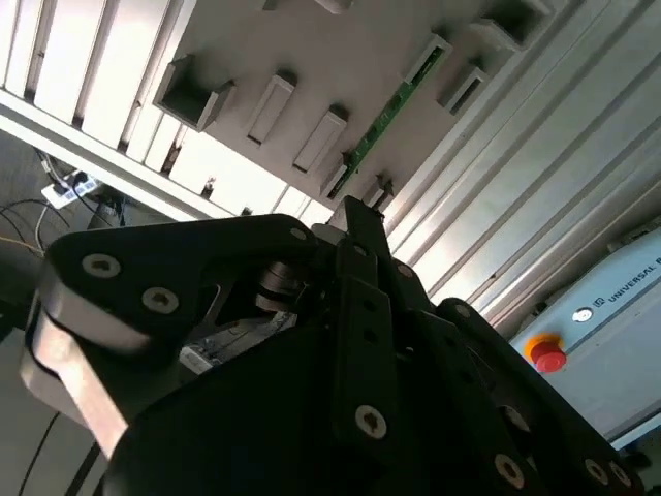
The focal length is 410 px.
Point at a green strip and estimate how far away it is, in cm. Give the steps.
Pixel: (407, 88)
Opposite edges: (328, 195), (438, 47)
Size in pixels = sqrt((438 - 328)^2 + (195 - 47)^2) = 184 px
True size ≈ 13.4 cm
Depth = focal length * true size / size in pixels = 410 * 13.4 / 184 = 29.9 cm
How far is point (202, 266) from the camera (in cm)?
8.8
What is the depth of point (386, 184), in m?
0.348
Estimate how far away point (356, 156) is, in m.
0.323
